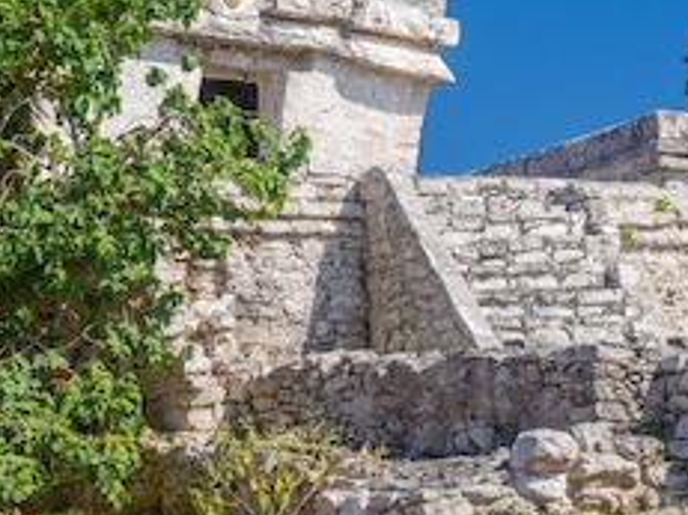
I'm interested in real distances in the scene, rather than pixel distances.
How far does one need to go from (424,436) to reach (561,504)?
1815 millimetres

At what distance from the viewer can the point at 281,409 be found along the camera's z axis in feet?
41.4

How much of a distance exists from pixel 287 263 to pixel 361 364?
1.98m

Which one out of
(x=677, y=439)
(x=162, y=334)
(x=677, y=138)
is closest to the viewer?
(x=677, y=439)

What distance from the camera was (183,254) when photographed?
13.1 m

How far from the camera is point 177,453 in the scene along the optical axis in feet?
39.4

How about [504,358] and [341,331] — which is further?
[341,331]

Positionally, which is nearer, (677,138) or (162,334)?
(162,334)

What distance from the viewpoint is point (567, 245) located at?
1426 cm

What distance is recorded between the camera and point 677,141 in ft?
56.4

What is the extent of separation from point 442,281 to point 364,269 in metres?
1.09

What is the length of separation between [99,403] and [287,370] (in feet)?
5.48

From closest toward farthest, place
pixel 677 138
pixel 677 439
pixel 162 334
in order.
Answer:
1. pixel 677 439
2. pixel 162 334
3. pixel 677 138

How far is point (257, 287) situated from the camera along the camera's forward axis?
13.8 m

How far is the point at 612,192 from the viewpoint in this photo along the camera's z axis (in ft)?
49.0

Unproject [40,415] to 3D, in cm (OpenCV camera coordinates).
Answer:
(-172, 89, 1106)

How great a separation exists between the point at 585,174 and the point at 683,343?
293 inches

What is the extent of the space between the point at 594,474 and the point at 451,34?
744 cm

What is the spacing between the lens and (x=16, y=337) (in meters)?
11.9

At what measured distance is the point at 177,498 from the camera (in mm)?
11933

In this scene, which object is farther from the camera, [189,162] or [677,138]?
[677,138]

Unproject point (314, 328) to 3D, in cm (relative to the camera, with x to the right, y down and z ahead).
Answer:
(-21, 52, 1399)

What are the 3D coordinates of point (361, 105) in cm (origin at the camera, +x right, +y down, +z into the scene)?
(16, -134, 1665)
